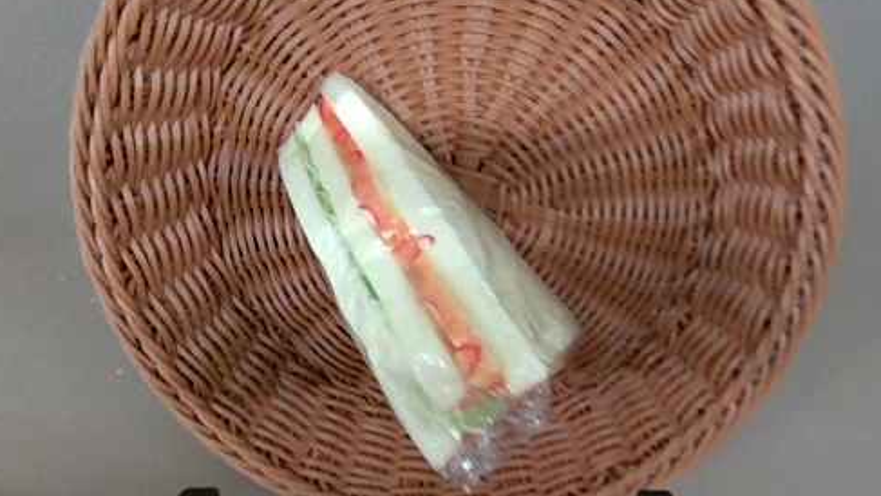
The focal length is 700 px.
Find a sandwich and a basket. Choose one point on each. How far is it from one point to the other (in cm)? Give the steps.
Sandwich: pixel (418, 276), depth ~ 23.2 cm
Basket: pixel (681, 138), depth ~ 29.9 cm
Gap in the image plane ~ 12.0 cm
Depth gap = 29.9 - 23.2 = 6.7 cm
Distance = sqrt(gap in the image plane**2 + depth gap**2) = sqrt(12.0**2 + 6.7**2) = 13.7 cm
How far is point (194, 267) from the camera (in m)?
0.306
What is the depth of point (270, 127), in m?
0.298
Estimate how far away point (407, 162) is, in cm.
24.9
